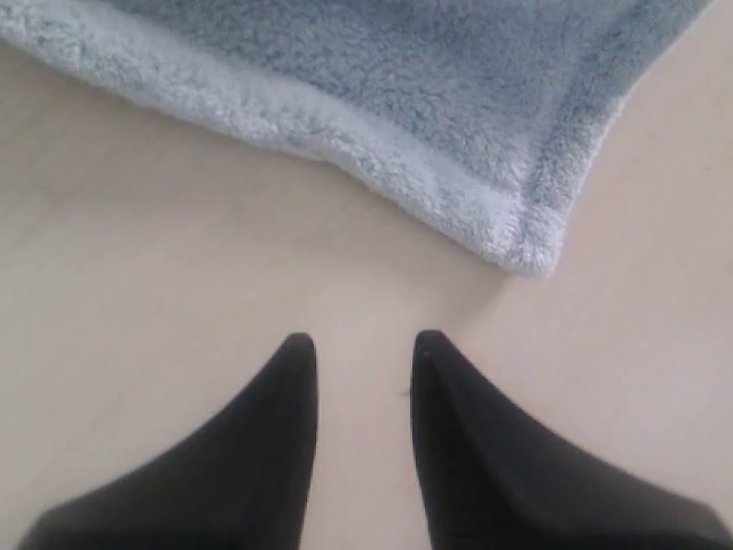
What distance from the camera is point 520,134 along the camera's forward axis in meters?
0.160

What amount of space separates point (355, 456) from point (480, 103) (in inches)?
4.09

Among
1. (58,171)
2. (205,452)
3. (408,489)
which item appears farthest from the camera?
(408,489)

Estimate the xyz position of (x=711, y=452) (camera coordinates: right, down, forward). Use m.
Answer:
(0.133, 0.078, 0.218)

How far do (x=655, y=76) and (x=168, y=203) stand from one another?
0.522 feet

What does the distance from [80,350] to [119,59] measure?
0.066 meters

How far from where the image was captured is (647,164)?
0.190 m

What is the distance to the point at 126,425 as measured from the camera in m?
0.136

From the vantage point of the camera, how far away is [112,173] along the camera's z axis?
129 mm

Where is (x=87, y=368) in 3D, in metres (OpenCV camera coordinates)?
(-0.064, 0.027, 0.131)

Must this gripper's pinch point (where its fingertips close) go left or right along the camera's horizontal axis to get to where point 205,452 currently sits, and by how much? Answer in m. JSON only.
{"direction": "left", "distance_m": 0.022}

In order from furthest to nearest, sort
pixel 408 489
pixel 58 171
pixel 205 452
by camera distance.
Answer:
pixel 408 489 → pixel 58 171 → pixel 205 452

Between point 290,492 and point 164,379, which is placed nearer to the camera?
point 290,492

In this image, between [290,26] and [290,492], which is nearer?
[290,492]

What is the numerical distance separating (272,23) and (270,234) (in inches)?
1.98

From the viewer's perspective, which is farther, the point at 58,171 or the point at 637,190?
the point at 637,190

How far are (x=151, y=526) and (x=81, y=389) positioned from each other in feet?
0.300

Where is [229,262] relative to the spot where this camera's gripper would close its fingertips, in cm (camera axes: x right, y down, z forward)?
(-3.5, -2.8, 2.0)

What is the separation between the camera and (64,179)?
0.411 ft

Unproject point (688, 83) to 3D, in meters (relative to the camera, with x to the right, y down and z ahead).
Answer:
(0.110, -0.056, 0.193)

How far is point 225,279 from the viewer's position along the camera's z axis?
140mm

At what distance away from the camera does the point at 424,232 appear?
0.161 metres

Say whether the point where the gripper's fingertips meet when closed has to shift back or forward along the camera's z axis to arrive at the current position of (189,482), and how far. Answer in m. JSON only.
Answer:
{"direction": "back", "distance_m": 0.057}

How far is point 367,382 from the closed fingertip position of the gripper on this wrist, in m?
0.040

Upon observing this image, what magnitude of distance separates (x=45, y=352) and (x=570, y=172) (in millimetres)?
146

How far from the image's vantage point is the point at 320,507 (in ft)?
0.517

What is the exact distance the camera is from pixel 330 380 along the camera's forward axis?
0.155 meters
